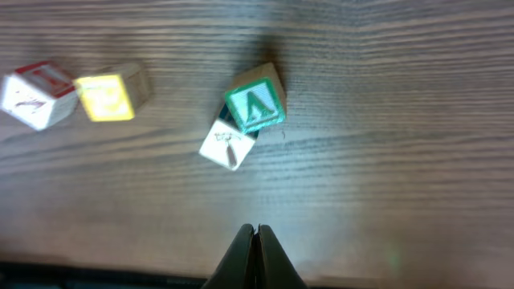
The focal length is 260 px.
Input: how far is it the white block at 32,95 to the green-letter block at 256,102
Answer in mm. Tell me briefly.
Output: roughly 148 millimetres
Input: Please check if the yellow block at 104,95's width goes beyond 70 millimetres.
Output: No.
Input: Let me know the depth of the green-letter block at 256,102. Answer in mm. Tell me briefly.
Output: Looks like 146 millimetres.
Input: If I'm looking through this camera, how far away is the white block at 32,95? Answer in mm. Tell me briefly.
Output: Roughly 168 millimetres.
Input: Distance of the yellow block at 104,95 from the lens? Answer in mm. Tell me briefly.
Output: 162 millimetres or so.
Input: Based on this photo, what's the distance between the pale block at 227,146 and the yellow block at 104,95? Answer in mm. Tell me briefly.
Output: That's roughly 83 millimetres.
